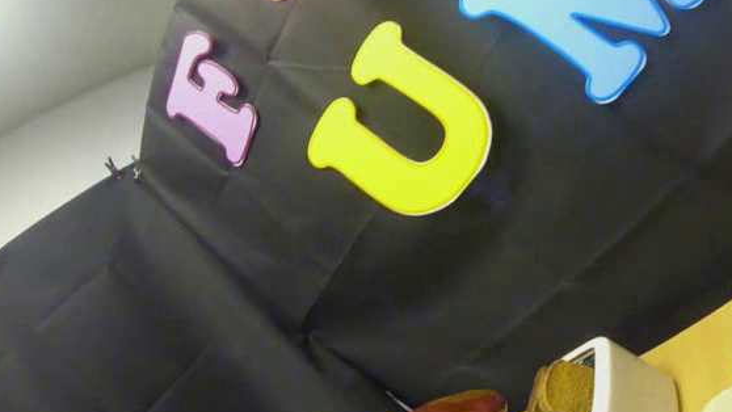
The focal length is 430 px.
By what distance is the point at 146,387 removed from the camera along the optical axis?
0.909m

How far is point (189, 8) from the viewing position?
2.886ft

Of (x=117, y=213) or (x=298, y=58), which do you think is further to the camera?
(x=117, y=213)

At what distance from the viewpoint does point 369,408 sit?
2.990ft

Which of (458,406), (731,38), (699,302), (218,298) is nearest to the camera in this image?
(458,406)

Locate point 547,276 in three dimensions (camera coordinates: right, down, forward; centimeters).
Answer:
(30.3, 13.2, 66.0)

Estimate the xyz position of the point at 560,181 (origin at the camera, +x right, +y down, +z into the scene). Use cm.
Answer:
(29.1, -4.6, 59.4)

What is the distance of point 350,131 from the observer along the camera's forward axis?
767 mm

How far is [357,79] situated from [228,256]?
58.3 centimetres

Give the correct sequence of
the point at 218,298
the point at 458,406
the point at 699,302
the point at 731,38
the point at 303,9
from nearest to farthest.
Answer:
the point at 458,406
the point at 731,38
the point at 699,302
the point at 303,9
the point at 218,298

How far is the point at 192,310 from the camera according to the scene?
107.7 centimetres

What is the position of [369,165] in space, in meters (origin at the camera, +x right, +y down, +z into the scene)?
(0.005, -0.082, 0.771)

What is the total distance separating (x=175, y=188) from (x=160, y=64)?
375 millimetres

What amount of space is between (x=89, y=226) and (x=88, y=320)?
0.336 meters

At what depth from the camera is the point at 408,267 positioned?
80.5 cm

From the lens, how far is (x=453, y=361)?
823 mm

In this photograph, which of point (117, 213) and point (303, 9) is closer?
point (303, 9)

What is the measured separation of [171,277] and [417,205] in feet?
2.502

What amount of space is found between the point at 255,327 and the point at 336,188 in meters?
0.456

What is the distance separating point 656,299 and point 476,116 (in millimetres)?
452

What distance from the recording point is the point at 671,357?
0.504 m

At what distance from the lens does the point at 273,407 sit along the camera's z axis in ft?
3.243

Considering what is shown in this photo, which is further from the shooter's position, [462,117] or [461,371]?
[461,371]
